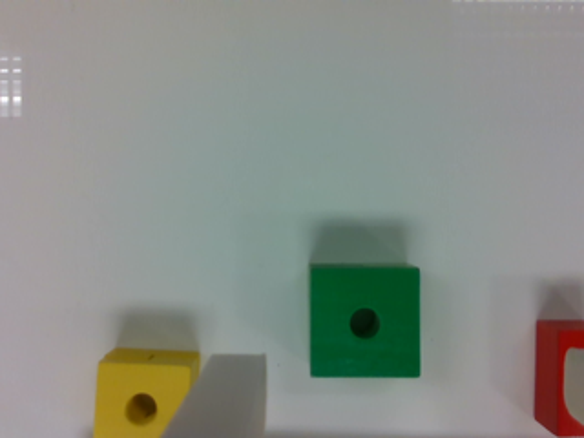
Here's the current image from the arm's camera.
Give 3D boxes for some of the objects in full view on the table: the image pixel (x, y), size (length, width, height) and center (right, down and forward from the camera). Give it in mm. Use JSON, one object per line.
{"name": "green cube block", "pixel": [364, 318], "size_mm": [61, 58, 28], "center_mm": [39, 55, 315]}

